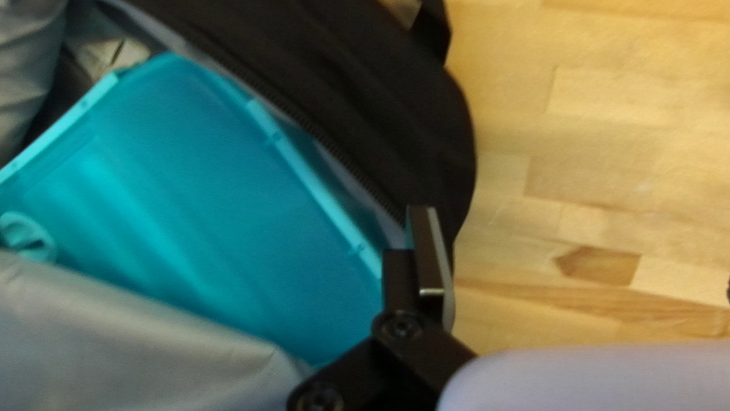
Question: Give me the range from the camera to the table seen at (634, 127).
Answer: It's 28.8 cm away.

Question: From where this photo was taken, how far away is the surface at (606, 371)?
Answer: It's about 7.7 cm away.

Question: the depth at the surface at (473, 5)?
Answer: 27.6 cm from the camera.

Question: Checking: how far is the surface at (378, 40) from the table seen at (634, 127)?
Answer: Estimated: 14.3 cm.

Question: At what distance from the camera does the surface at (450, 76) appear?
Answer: About 29.4 cm.

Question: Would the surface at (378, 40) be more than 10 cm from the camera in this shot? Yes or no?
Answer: yes

